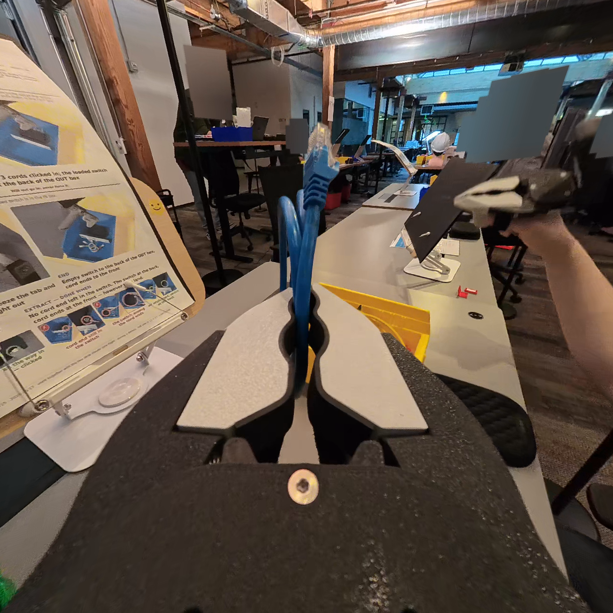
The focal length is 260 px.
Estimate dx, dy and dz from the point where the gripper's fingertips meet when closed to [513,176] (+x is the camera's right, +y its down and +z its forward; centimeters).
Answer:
(34.2, -20.6, 27.9)

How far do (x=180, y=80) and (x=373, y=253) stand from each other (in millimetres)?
1597

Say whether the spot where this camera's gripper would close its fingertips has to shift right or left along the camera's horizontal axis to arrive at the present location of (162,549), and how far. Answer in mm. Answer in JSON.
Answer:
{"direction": "left", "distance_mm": 22}

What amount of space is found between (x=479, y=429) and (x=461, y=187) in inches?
34.85

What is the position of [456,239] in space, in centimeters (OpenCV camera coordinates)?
(75.0, -33.5, 128.9)

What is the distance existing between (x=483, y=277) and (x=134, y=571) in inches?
43.98

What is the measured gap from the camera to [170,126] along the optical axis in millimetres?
4597

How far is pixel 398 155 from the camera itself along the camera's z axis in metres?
2.025

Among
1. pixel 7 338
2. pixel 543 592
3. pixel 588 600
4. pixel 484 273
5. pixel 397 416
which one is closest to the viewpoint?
pixel 543 592

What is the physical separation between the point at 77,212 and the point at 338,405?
1.393 ft

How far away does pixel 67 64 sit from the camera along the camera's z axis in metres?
3.197

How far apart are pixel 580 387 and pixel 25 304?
6.791ft

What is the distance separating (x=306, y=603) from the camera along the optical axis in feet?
0.121

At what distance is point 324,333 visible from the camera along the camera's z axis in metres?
0.095

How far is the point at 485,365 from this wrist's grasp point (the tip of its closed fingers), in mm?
532

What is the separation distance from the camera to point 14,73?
0.320m

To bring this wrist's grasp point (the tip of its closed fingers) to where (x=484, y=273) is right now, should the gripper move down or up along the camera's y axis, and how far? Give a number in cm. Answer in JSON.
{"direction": "up", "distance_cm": 11.4}

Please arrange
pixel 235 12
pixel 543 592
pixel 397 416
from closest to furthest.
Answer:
1. pixel 543 592
2. pixel 397 416
3. pixel 235 12

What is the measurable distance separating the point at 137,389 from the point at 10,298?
237mm

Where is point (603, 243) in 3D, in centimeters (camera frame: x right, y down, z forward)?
(358.7, -76.6, 310.9)

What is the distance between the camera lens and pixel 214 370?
7.9cm

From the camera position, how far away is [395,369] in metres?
0.080

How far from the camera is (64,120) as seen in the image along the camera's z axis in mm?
336

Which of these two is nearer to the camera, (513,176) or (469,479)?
(469,479)

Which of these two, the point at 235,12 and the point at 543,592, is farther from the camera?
the point at 235,12

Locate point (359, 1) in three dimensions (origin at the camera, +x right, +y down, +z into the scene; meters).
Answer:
(0.890, -5.101, 4.305)
